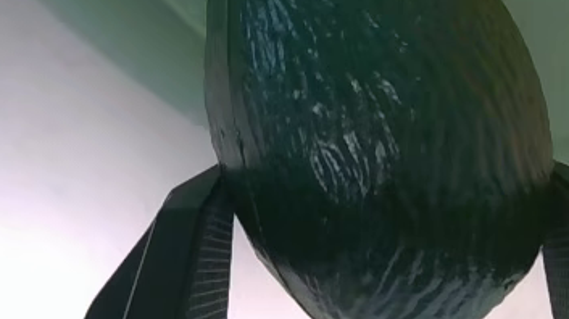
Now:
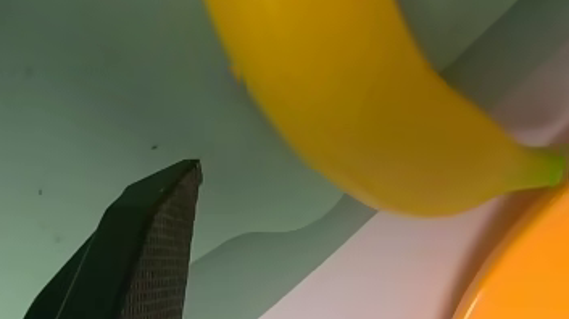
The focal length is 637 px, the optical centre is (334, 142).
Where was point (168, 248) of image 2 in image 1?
on the gripper
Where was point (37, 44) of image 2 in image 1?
out of view
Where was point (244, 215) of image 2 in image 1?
out of view
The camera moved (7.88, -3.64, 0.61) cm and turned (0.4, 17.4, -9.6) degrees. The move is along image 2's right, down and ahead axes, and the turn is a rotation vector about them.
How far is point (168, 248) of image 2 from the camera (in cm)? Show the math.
In image 1: it moves with the camera, so can't triangulate
Estimated depth ≈ 10.7 cm
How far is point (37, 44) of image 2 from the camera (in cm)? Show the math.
In image 1: out of view, so can't triangulate
Estimated depth ≈ 14.0 cm
